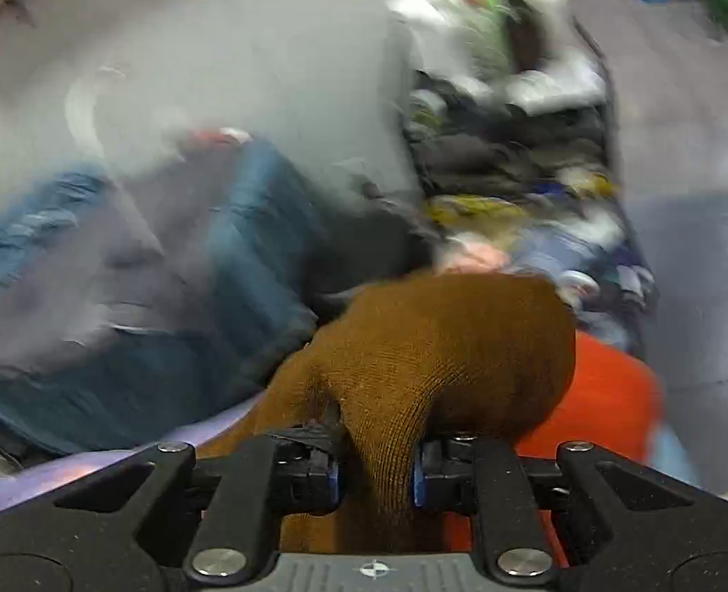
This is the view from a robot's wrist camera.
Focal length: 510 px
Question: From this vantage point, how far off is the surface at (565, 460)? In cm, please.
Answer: about 8.4 centimetres

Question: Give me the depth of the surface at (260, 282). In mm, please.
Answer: about 1070 millimetres

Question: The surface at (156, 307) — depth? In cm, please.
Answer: about 95.0 centimetres

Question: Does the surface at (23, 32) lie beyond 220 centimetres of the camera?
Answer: no

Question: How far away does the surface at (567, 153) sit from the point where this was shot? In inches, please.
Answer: about 31.9 inches

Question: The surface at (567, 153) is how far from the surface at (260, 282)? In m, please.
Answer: about 0.651 metres

